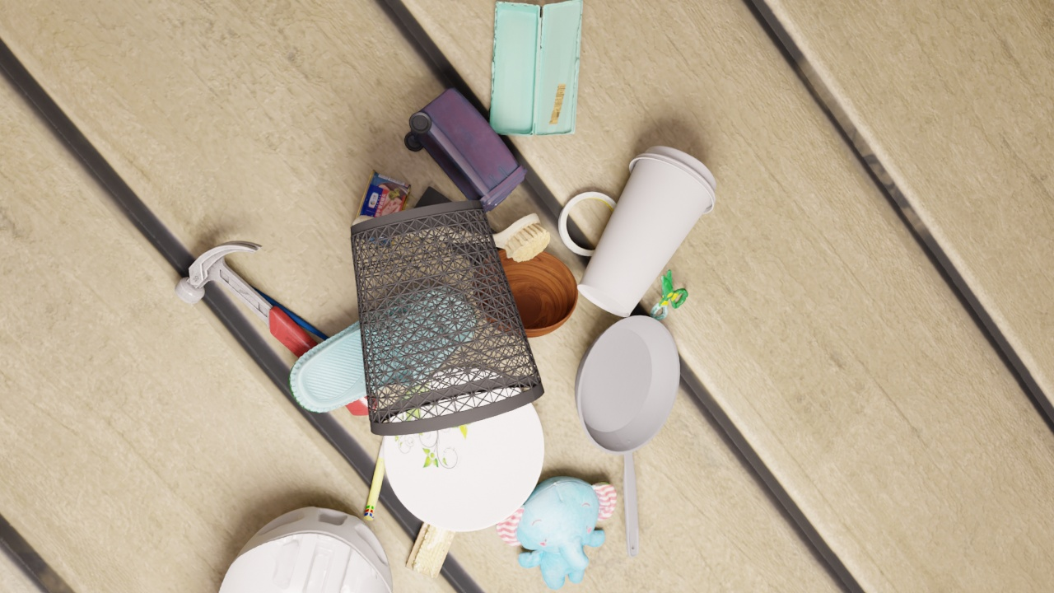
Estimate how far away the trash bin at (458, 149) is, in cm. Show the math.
Opposite edges: (422, 108), (508, 195)
Real span parallel to the image plane: about 17.0 cm
Span in the image = sqrt((508 - 422)^2 + (195 - 108)^2) = 122 px
Focal length: about 760 px
Distance = focal length * real span / span in the image = 760 * 17.0 / 122 = 105.9 cm
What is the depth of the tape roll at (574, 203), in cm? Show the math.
Opposite edges: (599, 191), (571, 251)
Real span parallel to the image plane: about 9.7 cm
Span in the image = sqrt((599 - 571)^2 + (251 - 191)^2) = 66 px
Distance = focal length * real span / span in the image = 760 * 9.7 / 66 = 111.7 cm
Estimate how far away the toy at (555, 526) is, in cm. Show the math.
Opposite edges: (523, 568), (609, 484)
Real span parallel to the image plane: about 17.3 cm
Span in the image = sqrt((609 - 523)^2 + (568 - 484)^2) = 120 px
Distance = focal length * real span / span in the image = 760 * 17.3 / 120 = 109.6 cm
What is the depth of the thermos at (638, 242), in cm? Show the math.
Opposite edges: (693, 156), (583, 296)
Real span parallel to the image plane: about 24.7 cm
Span in the image = sqrt((693 - 583)^2 + (296 - 156)^2) = 178 px
Distance = focal length * real span / span in the image = 760 * 24.7 / 178 = 105.5 cm
